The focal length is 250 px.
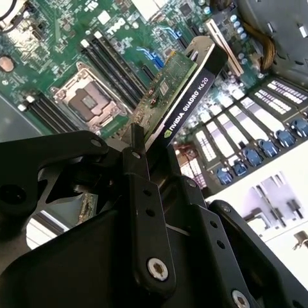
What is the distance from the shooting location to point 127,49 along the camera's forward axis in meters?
0.345

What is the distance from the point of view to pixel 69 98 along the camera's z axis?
36.9cm

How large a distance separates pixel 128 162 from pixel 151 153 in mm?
30

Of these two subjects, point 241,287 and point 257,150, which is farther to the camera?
point 257,150

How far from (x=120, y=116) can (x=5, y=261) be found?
341mm

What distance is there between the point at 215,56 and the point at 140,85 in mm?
243

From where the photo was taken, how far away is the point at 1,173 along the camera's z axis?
7.1 centimetres

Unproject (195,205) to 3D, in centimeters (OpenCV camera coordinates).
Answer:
(1.6, 1.9, 9.7)

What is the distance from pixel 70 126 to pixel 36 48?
0.395 feet

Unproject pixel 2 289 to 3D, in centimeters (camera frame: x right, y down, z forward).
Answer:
(-3.2, 2.8, 5.1)

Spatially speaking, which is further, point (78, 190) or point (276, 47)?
point (276, 47)

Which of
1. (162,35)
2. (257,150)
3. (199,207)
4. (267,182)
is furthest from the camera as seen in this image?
(267,182)

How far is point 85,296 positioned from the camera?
58mm

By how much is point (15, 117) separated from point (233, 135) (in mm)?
310

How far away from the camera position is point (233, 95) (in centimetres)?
38.7

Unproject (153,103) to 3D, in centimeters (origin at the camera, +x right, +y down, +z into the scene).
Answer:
(0.0, -3.2, 15.8)

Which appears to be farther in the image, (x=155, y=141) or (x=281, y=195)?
(x=281, y=195)

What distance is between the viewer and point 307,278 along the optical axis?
2.365 feet

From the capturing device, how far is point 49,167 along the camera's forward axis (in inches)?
3.49

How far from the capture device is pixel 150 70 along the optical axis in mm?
361

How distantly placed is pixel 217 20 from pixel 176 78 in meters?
0.239

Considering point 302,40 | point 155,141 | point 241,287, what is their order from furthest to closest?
point 302,40 → point 155,141 → point 241,287

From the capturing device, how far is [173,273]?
0.215ft
